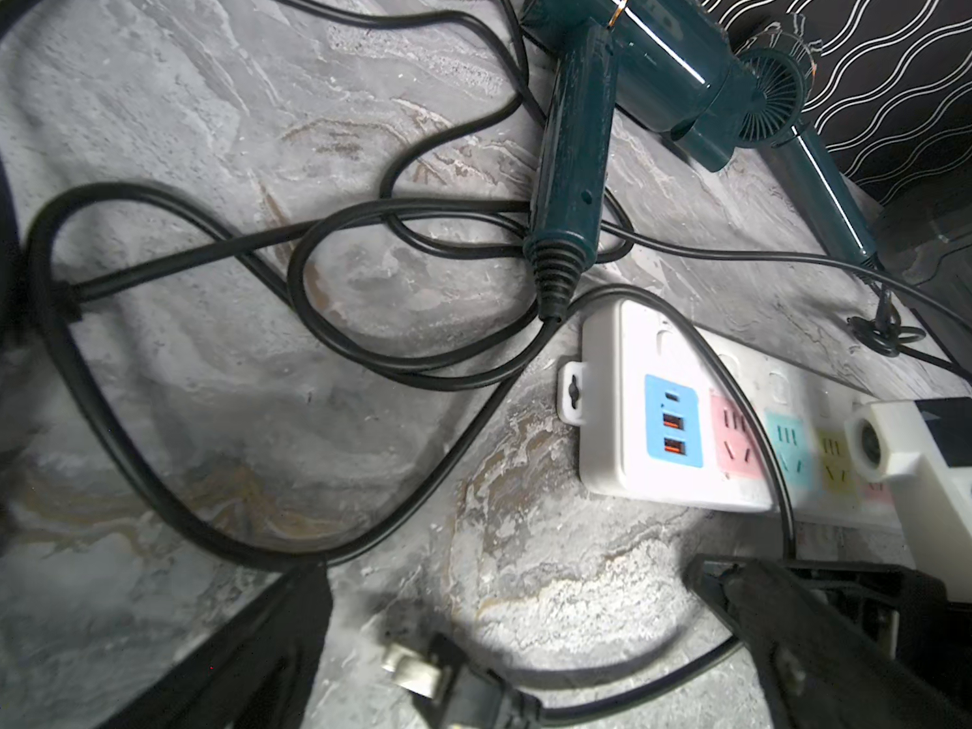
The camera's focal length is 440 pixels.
(1) For a student exercise: find the displacement, in the gripper frame, from the fingertips to the loose black plug at (456, 686).
Solution: 2.2 centimeters left, 4.4 centimeters down, 0.4 centimeters forward
